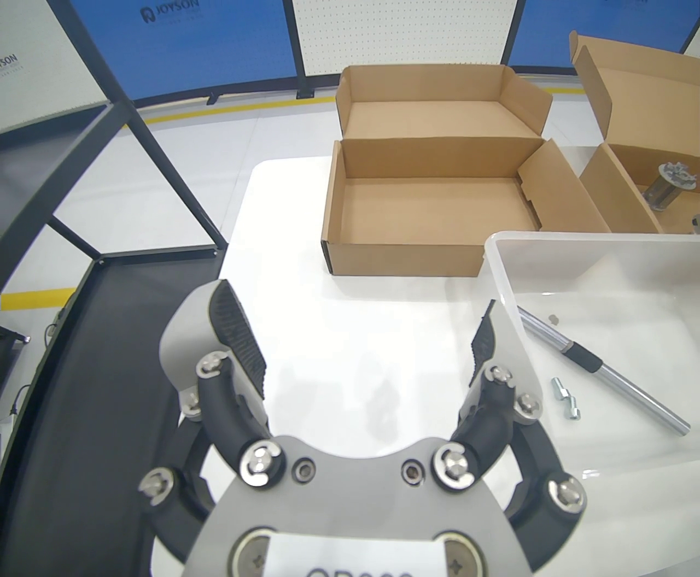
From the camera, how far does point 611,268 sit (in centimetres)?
27.5

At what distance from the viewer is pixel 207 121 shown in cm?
158.0

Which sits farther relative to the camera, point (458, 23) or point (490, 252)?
point (458, 23)

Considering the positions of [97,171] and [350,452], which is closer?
[350,452]

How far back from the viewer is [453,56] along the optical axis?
1482mm

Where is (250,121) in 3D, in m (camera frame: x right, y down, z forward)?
(-0.570, -1.023, 1.546)

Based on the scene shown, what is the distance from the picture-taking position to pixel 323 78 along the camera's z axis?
154.6 centimetres

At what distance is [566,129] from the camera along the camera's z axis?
55.53 inches

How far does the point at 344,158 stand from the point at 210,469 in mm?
432

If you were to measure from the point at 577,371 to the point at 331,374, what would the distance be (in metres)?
0.264

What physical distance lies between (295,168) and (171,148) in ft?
4.873

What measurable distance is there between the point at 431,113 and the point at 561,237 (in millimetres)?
335

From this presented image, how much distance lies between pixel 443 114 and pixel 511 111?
126mm

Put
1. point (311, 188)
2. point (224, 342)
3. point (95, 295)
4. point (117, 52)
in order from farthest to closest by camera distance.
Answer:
point (117, 52), point (95, 295), point (311, 188), point (224, 342)

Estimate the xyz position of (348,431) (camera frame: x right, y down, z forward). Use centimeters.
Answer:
(0.4, 13.9, 25.4)

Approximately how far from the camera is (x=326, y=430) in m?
0.256

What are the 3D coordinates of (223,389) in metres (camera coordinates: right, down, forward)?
(-0.036, 0.030, 0.077)

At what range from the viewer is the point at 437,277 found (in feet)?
1.093

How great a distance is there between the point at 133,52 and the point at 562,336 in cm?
225.4

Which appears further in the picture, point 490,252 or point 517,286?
point 517,286

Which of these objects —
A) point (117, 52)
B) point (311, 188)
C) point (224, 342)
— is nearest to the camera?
point (224, 342)

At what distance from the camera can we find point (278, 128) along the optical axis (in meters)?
1.488

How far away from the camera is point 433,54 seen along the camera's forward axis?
1.476 meters
